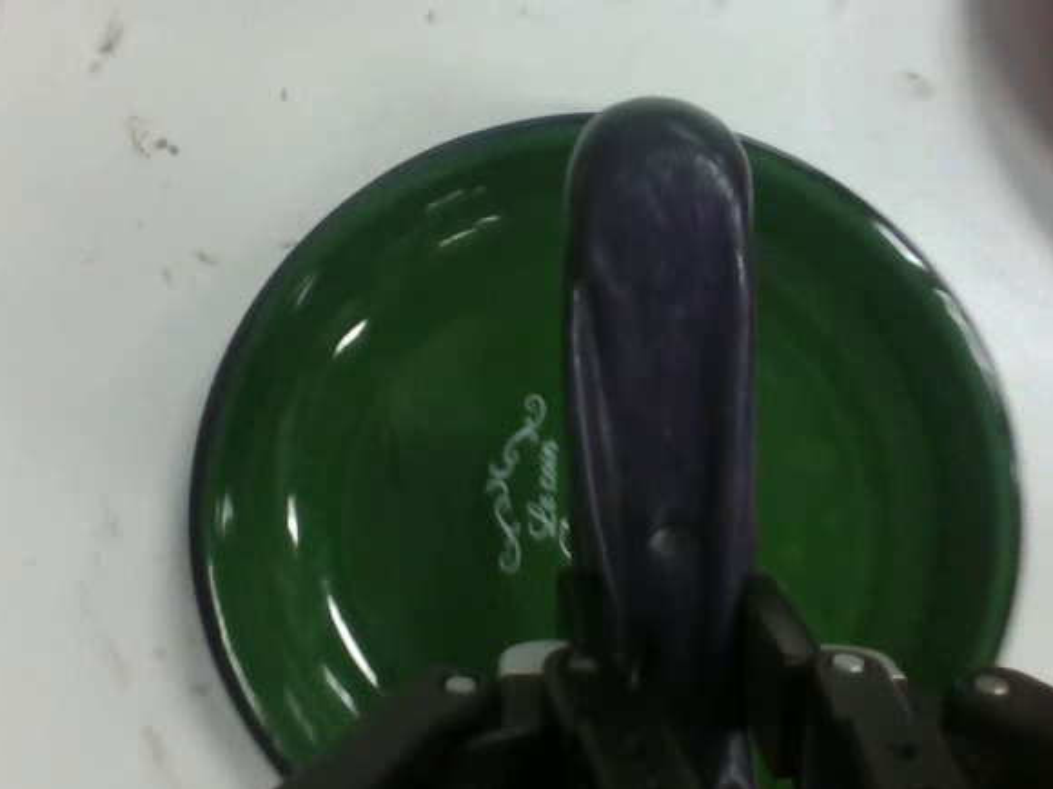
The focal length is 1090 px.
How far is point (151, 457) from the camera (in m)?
0.333
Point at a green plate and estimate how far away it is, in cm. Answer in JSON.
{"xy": [387, 385], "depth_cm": 32.8}
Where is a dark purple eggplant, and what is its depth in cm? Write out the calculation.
Position in the image: (658, 173)
Edge pixels: (658, 100), (662, 702)
Span in the image = √((662 - 658)² + (702 - 100)²) = 602 px
Actual span ≈ 9.6 cm
Distance = focal length · actual span / span in the image = 1090 · 9.6 / 602 = 17.4 cm
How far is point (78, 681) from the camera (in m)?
0.323
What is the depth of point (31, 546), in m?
0.329
